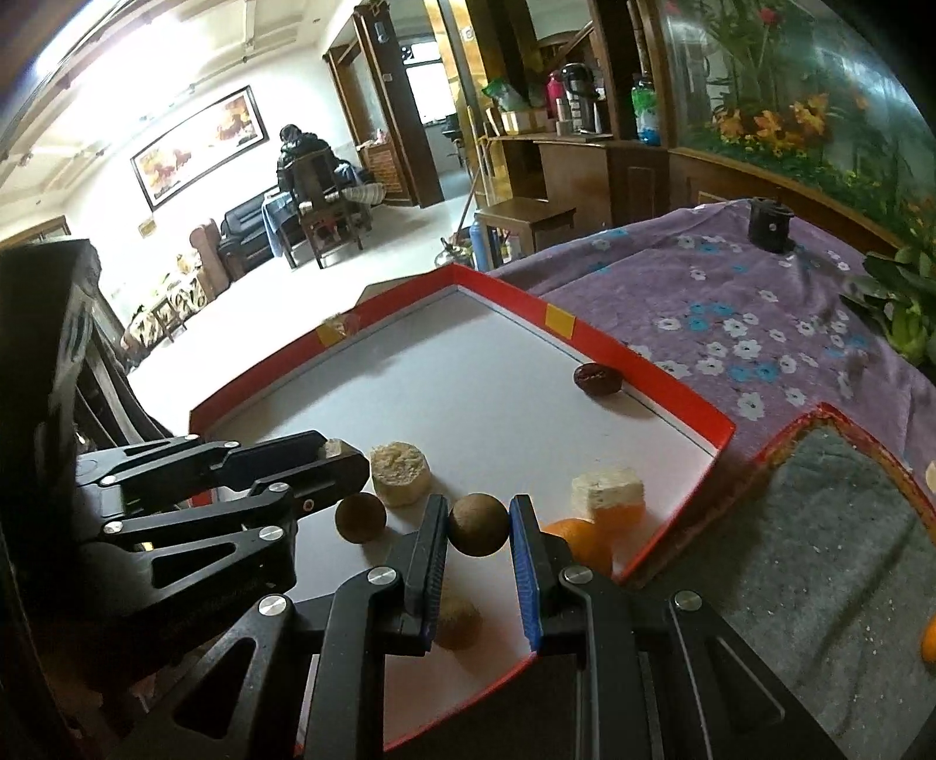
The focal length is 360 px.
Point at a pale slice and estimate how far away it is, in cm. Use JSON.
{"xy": [401, 473], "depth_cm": 16.4}
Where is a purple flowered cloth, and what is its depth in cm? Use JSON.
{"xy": [731, 304], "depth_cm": 24.9}
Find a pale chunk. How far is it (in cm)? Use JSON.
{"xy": [608, 491], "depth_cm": 13.7}
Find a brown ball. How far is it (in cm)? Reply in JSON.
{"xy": [360, 518], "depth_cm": 14.7}
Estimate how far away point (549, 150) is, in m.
1.238
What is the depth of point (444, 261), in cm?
183.4
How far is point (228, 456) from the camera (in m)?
0.122
